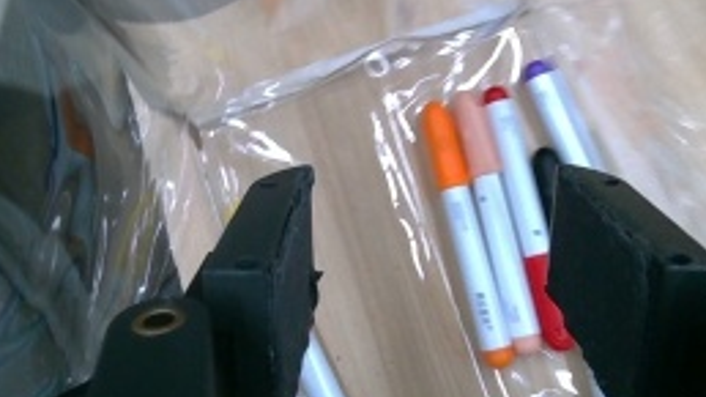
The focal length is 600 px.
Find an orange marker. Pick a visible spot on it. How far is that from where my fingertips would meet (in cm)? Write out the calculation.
Where the fingertips would meet: at (429, 203), depth: about 11.2 cm
Orange marker: at (441, 138), depth: about 30.2 cm
Forward = object depth - fingertip depth = 30.2 - 11.2 = 19.0 cm
Right of the fingertips: about 2.1 cm
Down from the fingertips: about -2.2 cm
Straight-line distance = sqrt(forward^2 + right^2 + down^2) = sqrt(19.0^2 + 2.1^2 + (-2.2)^2) = 19.2 cm
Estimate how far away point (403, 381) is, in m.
0.29
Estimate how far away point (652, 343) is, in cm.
7.5
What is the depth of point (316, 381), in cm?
27.5
